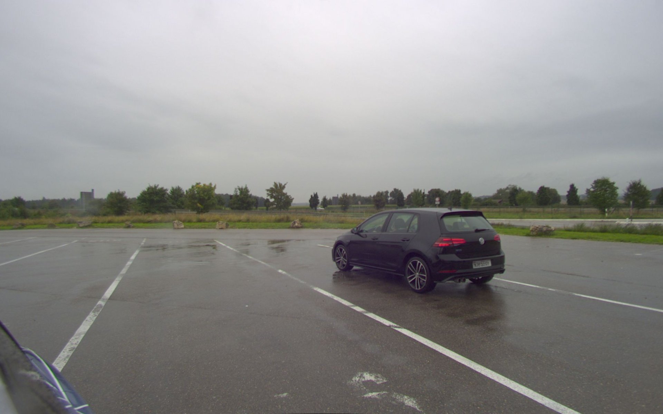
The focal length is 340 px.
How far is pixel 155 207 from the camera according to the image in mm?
74770

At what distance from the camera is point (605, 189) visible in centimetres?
4169

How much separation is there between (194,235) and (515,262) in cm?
2221

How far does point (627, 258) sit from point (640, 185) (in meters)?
73.6

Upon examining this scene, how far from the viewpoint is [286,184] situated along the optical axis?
78874mm

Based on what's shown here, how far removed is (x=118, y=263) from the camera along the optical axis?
10.3 meters

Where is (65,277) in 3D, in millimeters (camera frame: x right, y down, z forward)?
(-6177, 1654, 8151)

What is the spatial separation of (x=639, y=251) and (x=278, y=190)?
71.9 m

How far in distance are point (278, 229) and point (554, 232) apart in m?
17.3

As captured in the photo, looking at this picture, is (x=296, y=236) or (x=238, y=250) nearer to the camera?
(x=238, y=250)

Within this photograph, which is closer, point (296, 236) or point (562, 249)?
point (562, 249)

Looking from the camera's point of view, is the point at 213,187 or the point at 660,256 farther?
the point at 213,187

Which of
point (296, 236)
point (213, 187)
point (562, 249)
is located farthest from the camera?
point (213, 187)

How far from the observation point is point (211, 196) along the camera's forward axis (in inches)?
2420

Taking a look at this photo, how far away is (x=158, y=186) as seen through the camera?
7748 cm

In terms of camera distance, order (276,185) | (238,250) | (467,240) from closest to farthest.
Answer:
(467,240) < (238,250) < (276,185)

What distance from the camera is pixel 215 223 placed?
30.6 m

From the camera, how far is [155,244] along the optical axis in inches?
678

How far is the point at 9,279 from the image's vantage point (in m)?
7.94

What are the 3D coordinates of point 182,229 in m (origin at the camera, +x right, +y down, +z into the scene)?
(-11.90, 1.90, 28.52)

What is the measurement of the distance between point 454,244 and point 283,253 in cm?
765

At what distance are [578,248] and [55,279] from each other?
14.2 meters

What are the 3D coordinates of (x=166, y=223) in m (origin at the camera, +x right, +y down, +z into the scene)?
(-15.13, 1.62, 32.60)
